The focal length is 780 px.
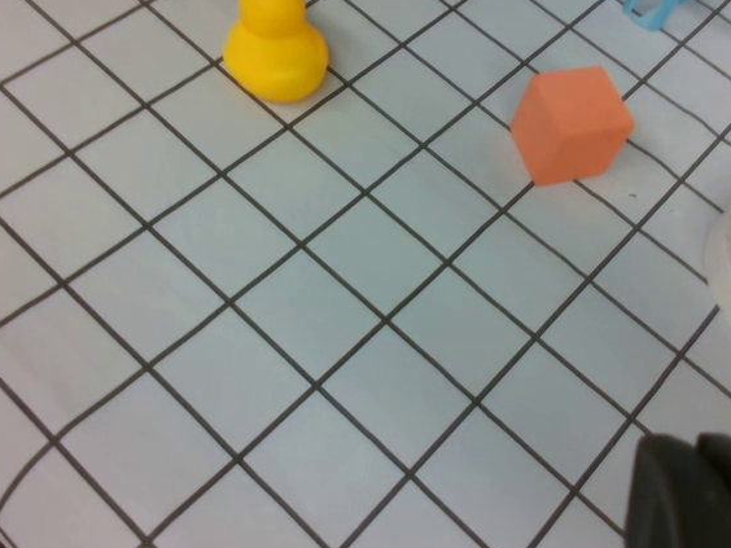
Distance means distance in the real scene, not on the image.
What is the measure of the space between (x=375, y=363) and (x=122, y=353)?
0.10 meters

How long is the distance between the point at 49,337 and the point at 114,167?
0.08 m

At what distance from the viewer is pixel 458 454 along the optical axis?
0.988 feet

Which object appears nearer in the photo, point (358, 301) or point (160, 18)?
point (358, 301)

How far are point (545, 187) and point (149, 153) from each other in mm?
183

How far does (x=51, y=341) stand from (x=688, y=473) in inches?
10.13

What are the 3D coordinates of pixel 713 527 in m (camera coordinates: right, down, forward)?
(0.038, 0.028, 0.086)

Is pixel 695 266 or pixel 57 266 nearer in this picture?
pixel 57 266

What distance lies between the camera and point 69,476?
27.6 centimetres

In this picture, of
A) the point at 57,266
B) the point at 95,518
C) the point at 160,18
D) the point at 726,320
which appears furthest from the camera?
the point at 160,18

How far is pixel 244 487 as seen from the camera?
28.3 cm

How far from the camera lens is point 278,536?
0.907ft

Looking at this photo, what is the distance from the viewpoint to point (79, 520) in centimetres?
27.0

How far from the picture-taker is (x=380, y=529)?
283 millimetres

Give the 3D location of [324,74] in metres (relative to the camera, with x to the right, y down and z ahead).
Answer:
(-0.020, -0.099, 0.387)

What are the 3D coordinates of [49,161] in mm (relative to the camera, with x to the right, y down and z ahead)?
(-135, -48, 339)

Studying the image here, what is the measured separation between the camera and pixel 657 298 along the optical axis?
35.2 cm

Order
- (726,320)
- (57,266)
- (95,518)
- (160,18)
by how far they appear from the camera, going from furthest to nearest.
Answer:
(160,18)
(726,320)
(57,266)
(95,518)

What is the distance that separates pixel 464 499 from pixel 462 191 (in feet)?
0.47

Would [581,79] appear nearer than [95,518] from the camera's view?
No

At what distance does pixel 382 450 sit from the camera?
29.7cm

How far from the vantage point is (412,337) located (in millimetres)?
323

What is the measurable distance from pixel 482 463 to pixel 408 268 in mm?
88
